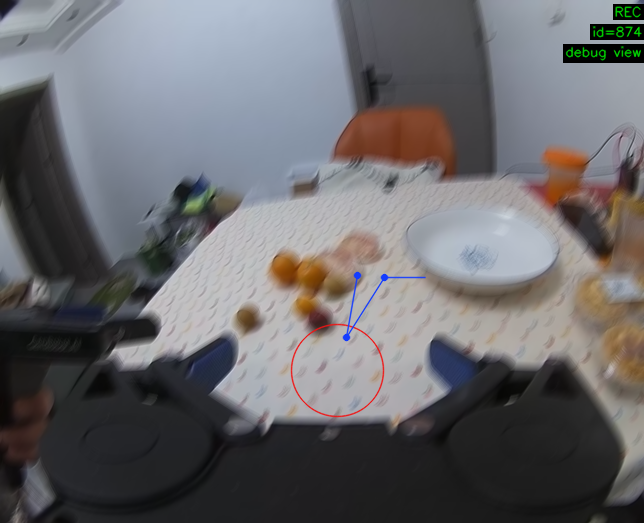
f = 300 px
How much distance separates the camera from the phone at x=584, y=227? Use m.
0.363
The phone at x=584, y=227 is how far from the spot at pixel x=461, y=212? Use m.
0.229
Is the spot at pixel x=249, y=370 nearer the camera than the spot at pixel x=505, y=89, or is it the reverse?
spot at pixel x=249, y=370
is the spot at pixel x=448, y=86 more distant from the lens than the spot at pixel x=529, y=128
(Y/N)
Y.
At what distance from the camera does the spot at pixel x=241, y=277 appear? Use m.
0.447
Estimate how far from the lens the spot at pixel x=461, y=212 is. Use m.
0.433
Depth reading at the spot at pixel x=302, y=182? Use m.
1.860
